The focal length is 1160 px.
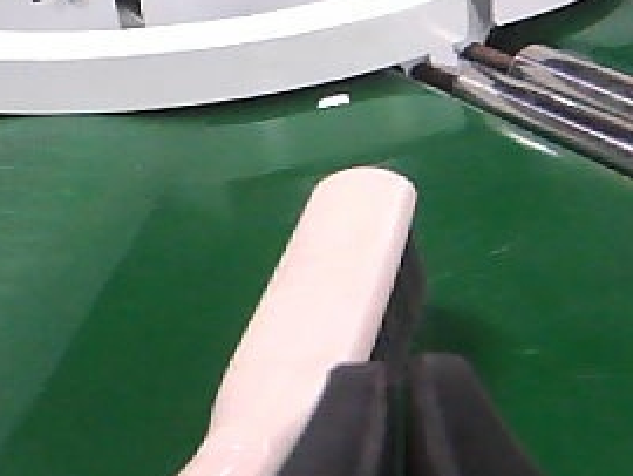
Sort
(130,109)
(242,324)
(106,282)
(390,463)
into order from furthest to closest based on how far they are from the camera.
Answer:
(130,109) → (106,282) → (242,324) → (390,463)

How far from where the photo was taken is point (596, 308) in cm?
42.2

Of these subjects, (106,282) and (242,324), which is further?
(106,282)

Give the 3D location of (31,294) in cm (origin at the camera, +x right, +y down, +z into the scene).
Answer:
(-11.2, 2.2, 47.5)

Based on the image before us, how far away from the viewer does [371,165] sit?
54.5 cm

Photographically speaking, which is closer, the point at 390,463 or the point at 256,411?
the point at 390,463

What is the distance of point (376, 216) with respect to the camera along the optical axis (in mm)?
383

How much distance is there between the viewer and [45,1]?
1.036 m

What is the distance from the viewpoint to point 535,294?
1.425ft

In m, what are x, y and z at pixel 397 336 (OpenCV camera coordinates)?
(0.025, 0.030, 0.354)

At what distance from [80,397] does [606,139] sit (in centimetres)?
27.6

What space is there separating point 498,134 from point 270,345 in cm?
26.4

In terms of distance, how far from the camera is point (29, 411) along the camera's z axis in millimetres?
409

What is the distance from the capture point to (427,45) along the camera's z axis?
0.634 meters

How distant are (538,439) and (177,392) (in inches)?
4.93

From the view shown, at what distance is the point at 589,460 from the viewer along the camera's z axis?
353 mm

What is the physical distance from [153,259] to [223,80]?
148 mm

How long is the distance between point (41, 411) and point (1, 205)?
162 mm

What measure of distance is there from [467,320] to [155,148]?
21.7 centimetres

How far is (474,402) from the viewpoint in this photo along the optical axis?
10.7 cm

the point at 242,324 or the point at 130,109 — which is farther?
the point at 130,109

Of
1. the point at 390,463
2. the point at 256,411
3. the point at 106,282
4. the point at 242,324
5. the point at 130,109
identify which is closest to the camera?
the point at 390,463

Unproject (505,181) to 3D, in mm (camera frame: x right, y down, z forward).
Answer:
(85, -25, 518)
